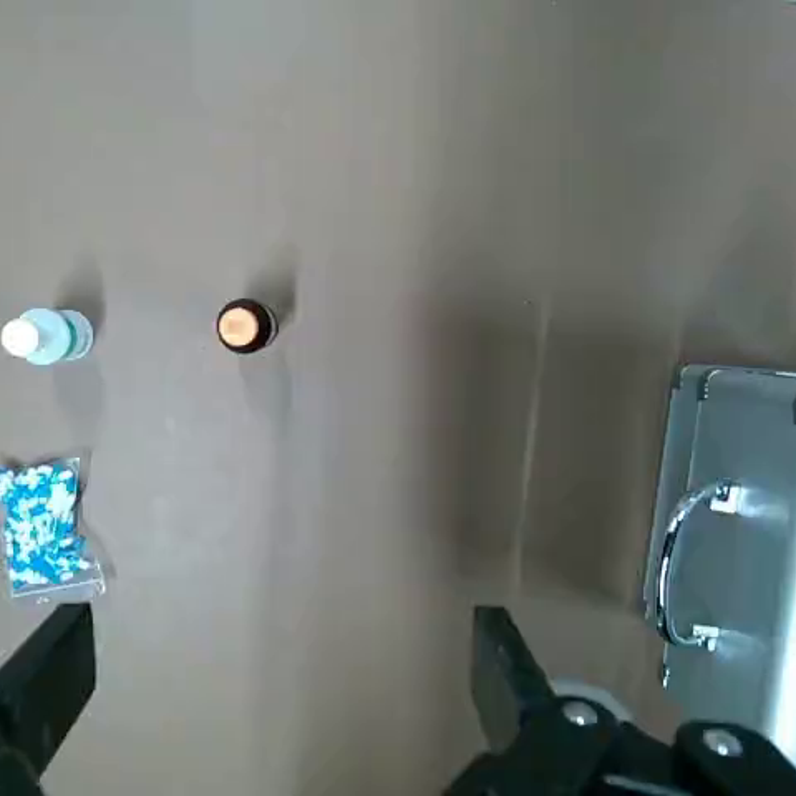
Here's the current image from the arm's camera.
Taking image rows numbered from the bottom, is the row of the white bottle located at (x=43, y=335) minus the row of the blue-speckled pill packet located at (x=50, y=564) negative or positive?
positive
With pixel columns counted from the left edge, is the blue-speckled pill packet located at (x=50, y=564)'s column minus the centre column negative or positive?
negative
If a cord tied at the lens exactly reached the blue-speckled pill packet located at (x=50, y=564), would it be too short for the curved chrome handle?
no
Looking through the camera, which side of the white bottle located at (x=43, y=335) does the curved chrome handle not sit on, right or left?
left
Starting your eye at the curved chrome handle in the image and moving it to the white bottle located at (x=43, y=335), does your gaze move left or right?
left
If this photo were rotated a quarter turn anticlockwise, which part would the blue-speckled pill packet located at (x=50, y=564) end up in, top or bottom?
bottom
